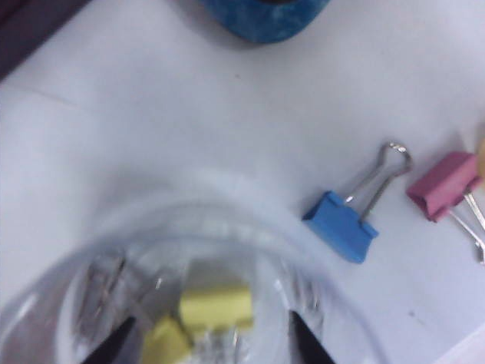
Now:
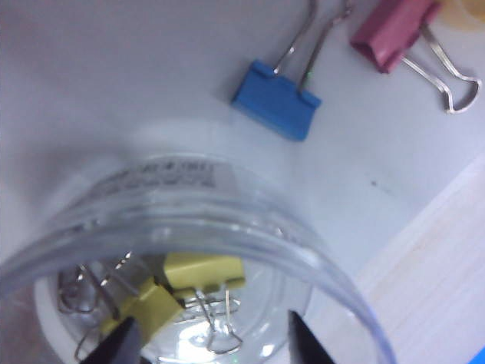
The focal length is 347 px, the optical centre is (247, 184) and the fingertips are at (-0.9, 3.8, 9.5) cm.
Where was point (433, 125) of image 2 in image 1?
[467, 274]
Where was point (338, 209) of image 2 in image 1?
[377, 330]
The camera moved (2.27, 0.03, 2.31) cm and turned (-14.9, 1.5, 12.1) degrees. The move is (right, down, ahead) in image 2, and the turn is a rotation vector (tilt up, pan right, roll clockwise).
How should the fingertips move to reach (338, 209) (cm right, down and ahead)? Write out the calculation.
Match in image 1: (377, 330)
Lens distortion: small
Without the rotation = (377, 330) rotated by (14.9, -1.5, -12.1) degrees = (376, 205)
Shift in x = 376 - 338 = 38 px
Pixels from centre = 376 - 247 = 129 px
Depth = (focal length · move right - pixels from centre · move ahead) / shift = (347 · 2.27 - 129 · 2.31) / 38 = (787.69 - 297.99) / 38 = 489.7 / 38 = 12.9 cm
Right of the camera = (x - centre x) · depth / focal length = (338 - 247) · 12.9 / 347 = 3.4 cm
Down from the camera = (y - centre y) · depth / focal length = (209 - 184) · 12.9 / 347 = 0.9 cm
Offset = (right, down, depth) - fingertips = (3.4, 0.9, 12.9) - (-0.9, 3.8, 9.5) = (4.3, -2.9, 3.4) cm
Between the fingers? no
